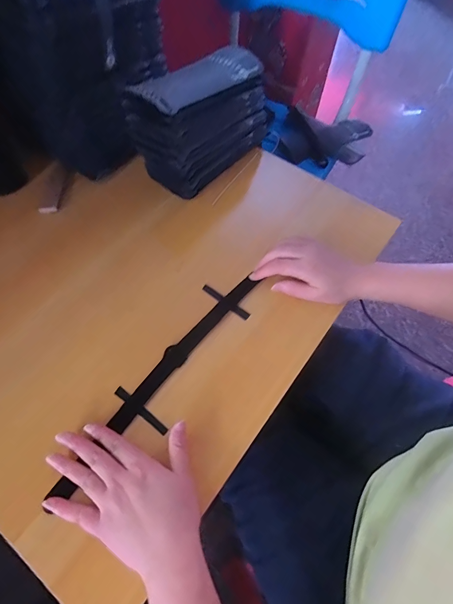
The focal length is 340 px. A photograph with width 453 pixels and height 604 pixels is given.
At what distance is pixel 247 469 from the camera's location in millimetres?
414

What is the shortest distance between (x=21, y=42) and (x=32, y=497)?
52.2 cm

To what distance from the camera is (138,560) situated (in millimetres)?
285

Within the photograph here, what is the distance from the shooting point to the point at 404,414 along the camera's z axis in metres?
0.429

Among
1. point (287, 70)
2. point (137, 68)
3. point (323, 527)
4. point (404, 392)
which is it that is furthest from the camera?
point (287, 70)

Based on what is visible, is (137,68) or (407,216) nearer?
(137,68)

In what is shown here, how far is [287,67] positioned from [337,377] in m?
1.181

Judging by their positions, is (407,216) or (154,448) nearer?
(154,448)

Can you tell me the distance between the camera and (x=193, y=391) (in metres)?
0.377

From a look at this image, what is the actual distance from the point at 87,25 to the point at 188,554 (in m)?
0.612

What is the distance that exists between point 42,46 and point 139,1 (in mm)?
177

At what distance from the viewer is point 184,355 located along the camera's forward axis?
0.400m

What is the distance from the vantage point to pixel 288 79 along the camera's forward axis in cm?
122.7

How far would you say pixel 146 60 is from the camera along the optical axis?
542 mm

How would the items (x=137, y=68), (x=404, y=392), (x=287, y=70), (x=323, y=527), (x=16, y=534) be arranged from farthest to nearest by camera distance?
1. (x=287, y=70)
2. (x=137, y=68)
3. (x=404, y=392)
4. (x=323, y=527)
5. (x=16, y=534)

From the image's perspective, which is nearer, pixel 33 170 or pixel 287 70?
pixel 33 170

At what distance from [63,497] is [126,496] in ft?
0.226

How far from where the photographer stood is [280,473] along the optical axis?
0.409 m

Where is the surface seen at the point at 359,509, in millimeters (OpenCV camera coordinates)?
(150, 233, 386)

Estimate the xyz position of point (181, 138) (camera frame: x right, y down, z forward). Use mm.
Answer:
(-60, -217, 457)

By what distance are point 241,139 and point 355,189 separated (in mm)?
920

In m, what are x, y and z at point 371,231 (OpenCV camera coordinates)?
(0.239, -0.117, 0.568)

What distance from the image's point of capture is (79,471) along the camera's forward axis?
0.326 m
